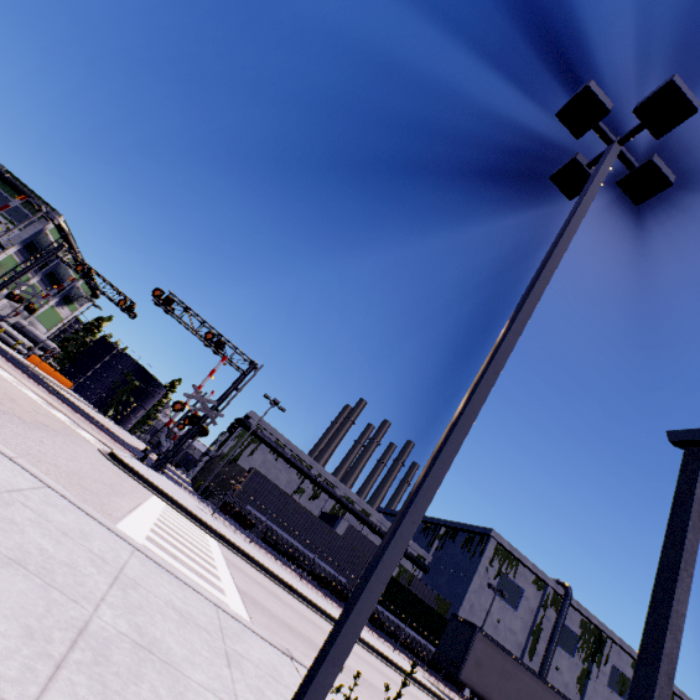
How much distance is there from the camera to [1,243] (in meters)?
47.1

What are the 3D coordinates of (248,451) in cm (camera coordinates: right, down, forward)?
(-1222, 1247, 4840)

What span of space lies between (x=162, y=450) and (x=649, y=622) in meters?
23.1

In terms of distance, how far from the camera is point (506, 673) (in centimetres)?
2170

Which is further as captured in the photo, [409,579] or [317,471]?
[317,471]

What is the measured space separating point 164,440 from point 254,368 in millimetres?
7260

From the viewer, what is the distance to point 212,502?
139 feet

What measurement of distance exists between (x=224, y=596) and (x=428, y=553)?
52566 millimetres

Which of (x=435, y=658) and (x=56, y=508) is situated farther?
(x=435, y=658)

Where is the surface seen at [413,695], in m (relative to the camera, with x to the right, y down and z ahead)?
(2.20, 11.95, 13.31)

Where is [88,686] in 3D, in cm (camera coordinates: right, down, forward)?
(-129, 168, 198)

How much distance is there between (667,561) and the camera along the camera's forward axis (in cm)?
475

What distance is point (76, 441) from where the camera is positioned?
13.3 m

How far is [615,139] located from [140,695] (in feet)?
32.4

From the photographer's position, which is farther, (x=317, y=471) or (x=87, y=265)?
(x=317, y=471)

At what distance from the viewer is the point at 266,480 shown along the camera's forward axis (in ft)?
103

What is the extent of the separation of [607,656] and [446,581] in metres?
22.8

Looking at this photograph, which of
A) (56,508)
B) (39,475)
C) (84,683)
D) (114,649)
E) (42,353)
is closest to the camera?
(84,683)

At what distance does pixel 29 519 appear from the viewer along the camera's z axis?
3.46 metres

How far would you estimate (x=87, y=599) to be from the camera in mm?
2842

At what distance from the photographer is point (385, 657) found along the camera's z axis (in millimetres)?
16925

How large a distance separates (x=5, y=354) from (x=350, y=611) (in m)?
31.0

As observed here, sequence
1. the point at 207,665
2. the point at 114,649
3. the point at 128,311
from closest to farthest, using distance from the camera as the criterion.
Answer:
the point at 114,649 → the point at 207,665 → the point at 128,311
